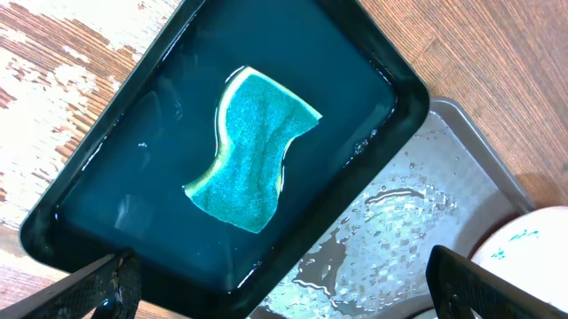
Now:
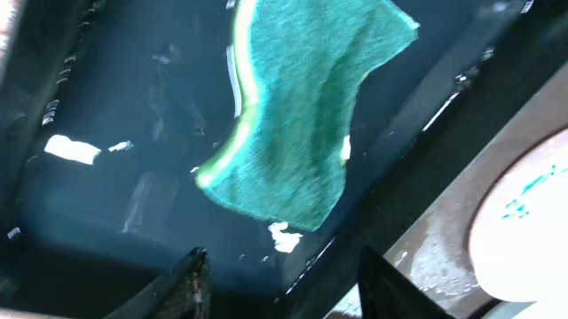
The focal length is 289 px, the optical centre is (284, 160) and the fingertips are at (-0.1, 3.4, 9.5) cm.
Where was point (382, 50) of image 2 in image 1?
[299, 128]
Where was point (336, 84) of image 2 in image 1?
[273, 143]
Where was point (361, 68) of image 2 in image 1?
[288, 136]
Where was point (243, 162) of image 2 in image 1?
[214, 183]
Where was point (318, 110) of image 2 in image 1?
[262, 157]
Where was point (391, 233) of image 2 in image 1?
[310, 239]
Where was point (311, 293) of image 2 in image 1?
[255, 286]
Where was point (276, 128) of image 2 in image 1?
[236, 165]
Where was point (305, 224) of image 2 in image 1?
[250, 229]
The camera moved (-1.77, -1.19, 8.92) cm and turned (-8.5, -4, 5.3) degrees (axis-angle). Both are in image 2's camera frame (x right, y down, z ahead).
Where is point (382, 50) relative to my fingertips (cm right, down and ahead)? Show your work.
Same point in image 1: (299, 128)
Lens distortion: small
With the camera's turn undone = (299, 128) rotated by (8.5, 4, -5.3) degrees = (315, 81)
Parallax in x = 315 - 382 = -67 px
Pixels from centre = 315 - 284 = 31 px
Depth = (focal length * move right - pixels from centre * move ahead) / parallax = (289 * (-1.77) - 31 * 8.92) / (-67) = (-511.53 - 276.52) / (-67) = -788.05 / (-67) = 11.8 cm
Right of the camera = (x - centre x) * depth / focal length = (382 - 284) * 11.8 / 289 = 4.0 cm
Down from the camera = (y - centre y) * depth / focal length = (50 - 160) * 11.8 / 289 = -4.5 cm
From the fingertips = (right, down, depth) - fingertips = (4.0, -4.5, 11.8) - (-0.1, 3.4, 9.5) = (4.1, -7.9, 2.3) cm
Would closing now pinch that exact spot? no
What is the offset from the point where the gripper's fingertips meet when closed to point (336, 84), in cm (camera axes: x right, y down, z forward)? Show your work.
Same point in image 1: (273, 143)
Lens distortion: small
With the camera's turn undone = (273, 143) rotated by (8.5, 4, -5.3) degrees = (290, 100)
Parallax in x = 290 - 336 = -46 px
Pixels from centre = 290 - 284 = 6 px
Depth = (focal length * move right - pixels from centre * move ahead) / parallax = (289 * (-1.77) - 6 * 8.92) / (-46) = (-511.53 - 53.52) / (-46) = -565.05 / (-46) = 12.3 cm
Right of the camera = (x - centre x) * depth / focal length = (336 - 284) * 12.3 / 289 = 2.2 cm
Down from the camera = (y - centre y) * depth / focal length = (84 - 160) * 12.3 / 289 = -3.2 cm
From the fingertips = (right, down, depth) - fingertips = (2.2, -3.2, 12.3) - (-0.1, 3.4, 9.5) = (2.3, -6.6, 2.8) cm
Would closing now pinch that exact spot? no
